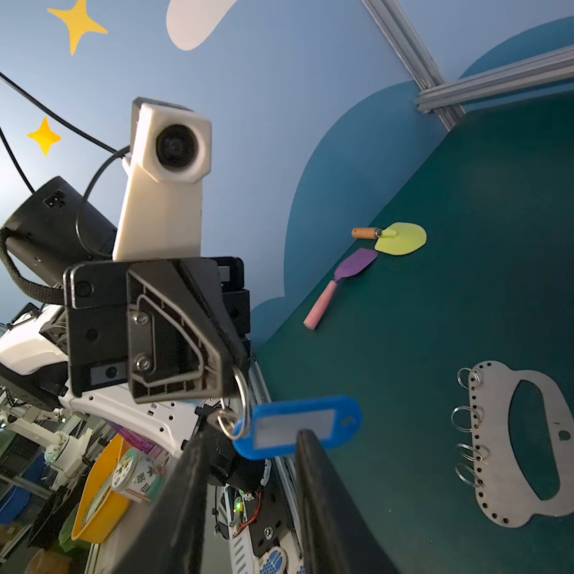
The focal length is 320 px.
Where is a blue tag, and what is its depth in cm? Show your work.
Position in the image: (329, 415)
Edges: (248, 434), (362, 416)
Size in the image = √((362 - 248)² + (434 - 416)²) = 115 px
True size ≈ 4.1 cm
Distance = focal length · true size / size in the image = 320 · 4.1 / 115 = 11.4 cm
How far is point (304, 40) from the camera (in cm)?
66.8
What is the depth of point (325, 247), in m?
0.787
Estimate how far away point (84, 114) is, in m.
0.631
